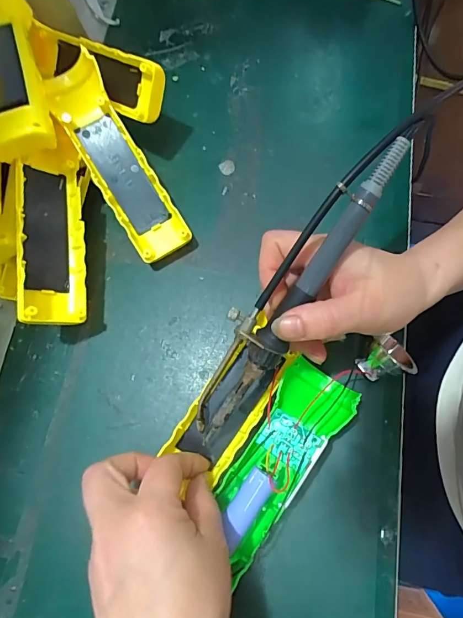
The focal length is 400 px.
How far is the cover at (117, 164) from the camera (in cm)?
31.4
